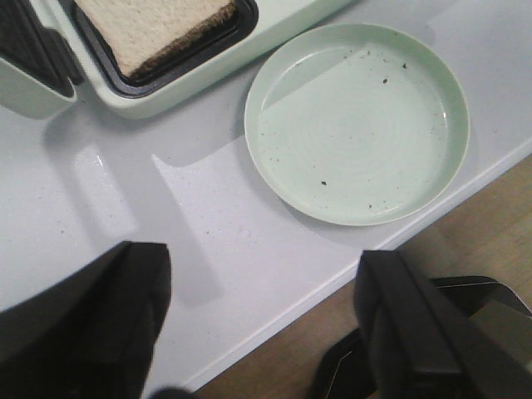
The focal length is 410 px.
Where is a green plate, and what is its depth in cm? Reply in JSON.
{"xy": [357, 120], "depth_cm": 36.1}
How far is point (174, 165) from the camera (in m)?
0.366
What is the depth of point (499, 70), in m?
0.369
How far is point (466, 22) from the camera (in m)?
0.386
